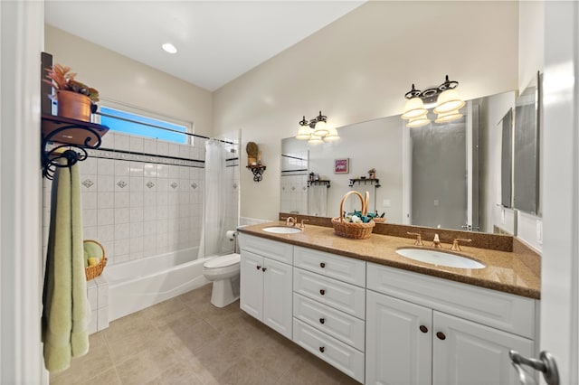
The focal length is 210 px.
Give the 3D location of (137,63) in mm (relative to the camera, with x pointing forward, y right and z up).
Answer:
(2668, -1894, 1611)

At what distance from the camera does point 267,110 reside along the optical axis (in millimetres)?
2691

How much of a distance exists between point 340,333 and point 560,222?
49.1 inches

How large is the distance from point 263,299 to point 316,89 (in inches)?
82.2

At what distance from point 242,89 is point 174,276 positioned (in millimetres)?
2540

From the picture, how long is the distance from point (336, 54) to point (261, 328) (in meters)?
2.65

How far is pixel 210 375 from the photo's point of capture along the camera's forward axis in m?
1.43

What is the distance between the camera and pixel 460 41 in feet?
4.78

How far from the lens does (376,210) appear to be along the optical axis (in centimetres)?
180

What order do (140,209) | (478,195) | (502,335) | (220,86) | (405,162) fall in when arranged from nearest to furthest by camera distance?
(502,335)
(478,195)
(405,162)
(140,209)
(220,86)

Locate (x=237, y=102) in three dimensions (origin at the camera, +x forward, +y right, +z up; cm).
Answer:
(305, -74, 128)

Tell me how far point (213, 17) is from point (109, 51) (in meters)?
1.41

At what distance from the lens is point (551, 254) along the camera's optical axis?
0.44 m

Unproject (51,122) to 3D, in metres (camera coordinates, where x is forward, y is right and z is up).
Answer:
(0.63, -0.71, 0.21)

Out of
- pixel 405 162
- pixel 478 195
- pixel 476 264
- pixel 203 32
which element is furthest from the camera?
pixel 203 32

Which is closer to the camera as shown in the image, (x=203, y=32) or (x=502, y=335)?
(x=502, y=335)

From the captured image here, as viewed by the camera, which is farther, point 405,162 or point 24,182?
point 405,162

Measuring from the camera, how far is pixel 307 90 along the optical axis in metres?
2.31

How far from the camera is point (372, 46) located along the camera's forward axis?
6.07 feet

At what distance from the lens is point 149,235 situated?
9.28 feet

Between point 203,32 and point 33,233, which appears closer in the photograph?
point 33,233

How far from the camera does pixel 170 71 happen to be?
2.89m

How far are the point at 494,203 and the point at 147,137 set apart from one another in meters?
3.57
